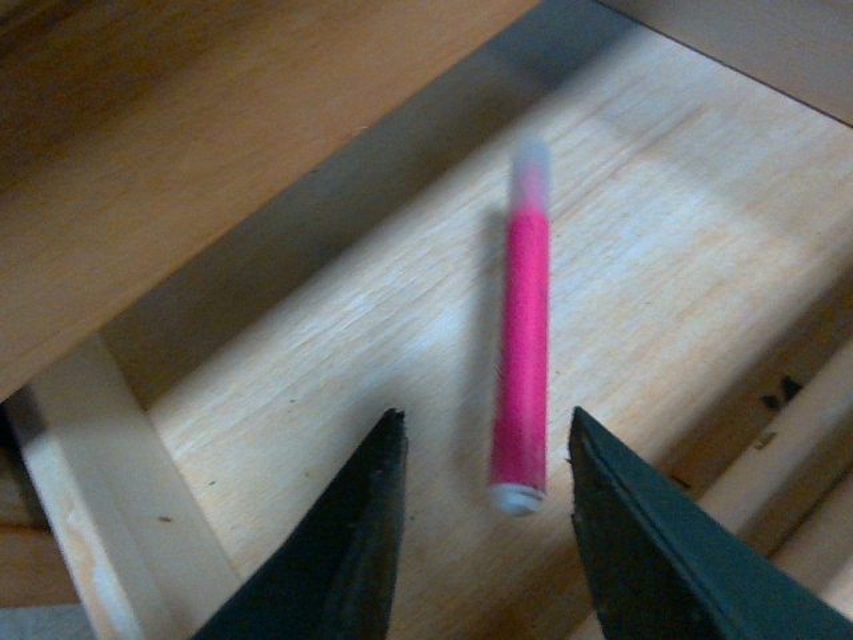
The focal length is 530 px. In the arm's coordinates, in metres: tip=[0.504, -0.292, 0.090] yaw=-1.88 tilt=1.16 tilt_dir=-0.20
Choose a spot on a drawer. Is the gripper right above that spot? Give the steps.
Drawer: pixel (184, 436)
Spot straight below the gripper: (516, 568)
Offset right in the image ≈ -0.140 m
Offset up in the image ≈ 0.054 m
Image right, in the arm's axes = (cos(yaw), sin(yaw)) = (cos(-1.88), sin(-1.88)) = (-0.304, -0.953)
Image up, in the arm's axes = (-sin(yaw), cos(yaw)) = (0.953, -0.304)
Move = offset right × image right + offset up × image up = -0.140 × (-0.304, -0.953) + 0.054 × (0.953, -0.304) = (0.094, 0.117) m
Target = tip + move = (0.504, -0.292) + (0.094, 0.117) = (0.598, -0.175) m
Length of the move = √(0.094² + 0.117²) = 0.150 m
Lined up (within 0.02 m)? 0.150 ≥ 0.02, so no
